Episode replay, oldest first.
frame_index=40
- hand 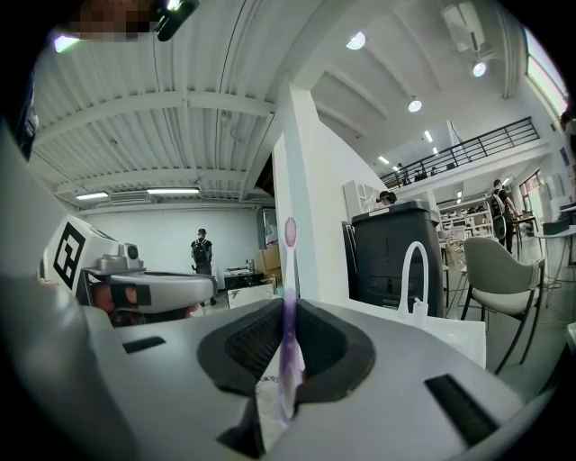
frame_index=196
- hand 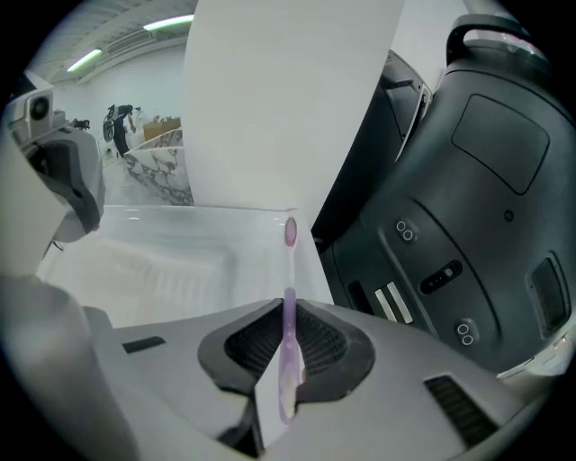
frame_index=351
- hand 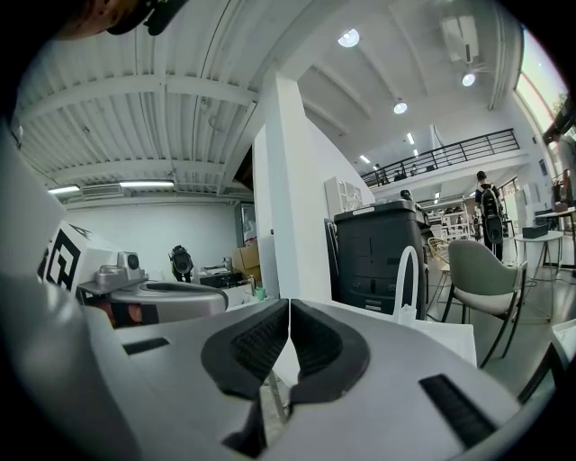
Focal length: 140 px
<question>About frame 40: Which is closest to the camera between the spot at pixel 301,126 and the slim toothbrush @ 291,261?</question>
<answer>the slim toothbrush @ 291,261</answer>
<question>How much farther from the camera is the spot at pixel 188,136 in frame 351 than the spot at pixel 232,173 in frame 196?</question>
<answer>1.41m</answer>
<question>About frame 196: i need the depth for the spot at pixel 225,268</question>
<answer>0.19m</answer>
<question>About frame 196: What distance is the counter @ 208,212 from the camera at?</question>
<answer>0.21m</answer>
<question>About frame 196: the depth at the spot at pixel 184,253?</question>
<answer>0.18m</answer>
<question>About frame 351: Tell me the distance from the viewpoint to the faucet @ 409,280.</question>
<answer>0.56m</answer>
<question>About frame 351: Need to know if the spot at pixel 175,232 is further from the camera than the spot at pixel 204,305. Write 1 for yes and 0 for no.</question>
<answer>1</answer>
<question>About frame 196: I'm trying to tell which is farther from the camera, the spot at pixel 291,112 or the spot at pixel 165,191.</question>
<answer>the spot at pixel 165,191</answer>
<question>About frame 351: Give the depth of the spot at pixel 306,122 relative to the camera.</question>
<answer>0.84m</answer>
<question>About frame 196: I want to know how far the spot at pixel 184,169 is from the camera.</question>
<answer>0.40m</answer>
